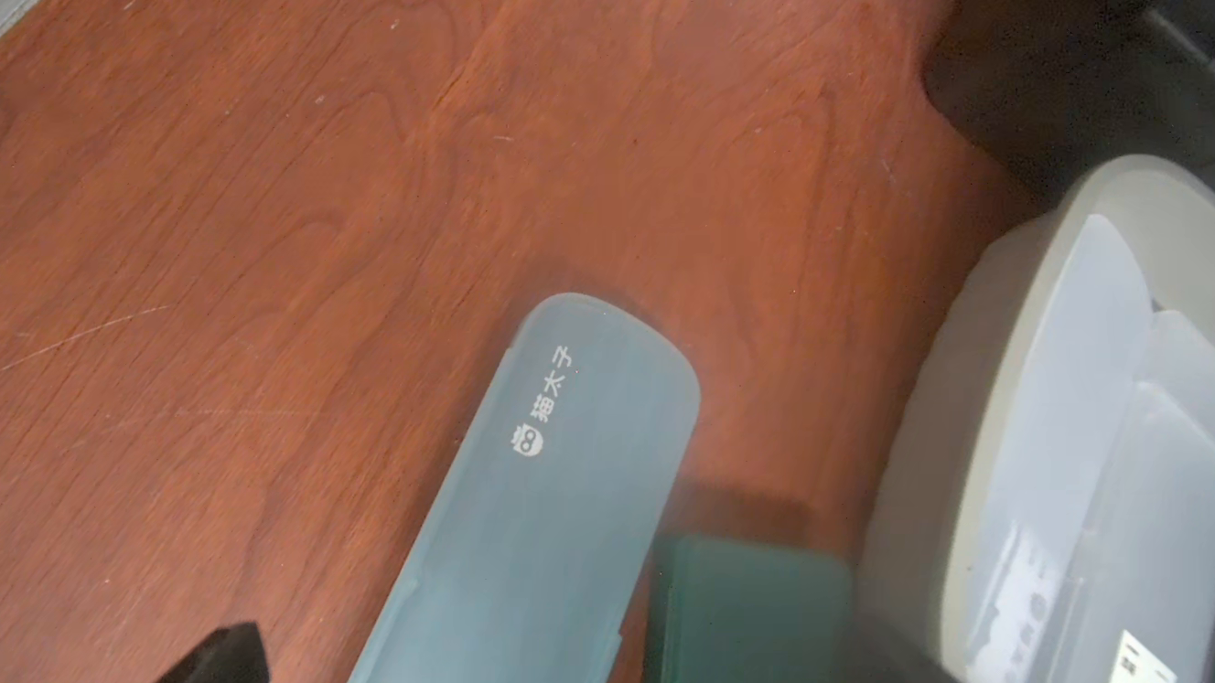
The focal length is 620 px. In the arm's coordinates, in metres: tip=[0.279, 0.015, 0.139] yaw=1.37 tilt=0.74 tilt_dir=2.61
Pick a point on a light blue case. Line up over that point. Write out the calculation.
Light blue case: at (479, 676)
Where the gripper would land: (460, 537)
Error right in the picture ≈ 0.008 m
Error up in the picture ≈ -0.040 m
Picture right, in the arm's axes = (cos(yaw), sin(yaw)) = (cos(1.37), sin(1.37)) = (0.199, 0.980)
Picture up, in the arm's axes = (-sin(yaw), cos(yaw)) = (-0.980, 0.199)
Move = error right × picture right + error up × picture up = 0.008 × (0.199, 0.980) + (-0.040) × (-0.980, 0.199) = (0.041, 0.000) m
Target = tip + move = (0.279, 0.015) + (0.041, 0.000) = (0.320, 0.015) m
Length of the move = √(0.041² + 0.000²) = 0.041 m
Lined up to begin with (within 0.02 m)? 0.041 ≥ 0.02, so no
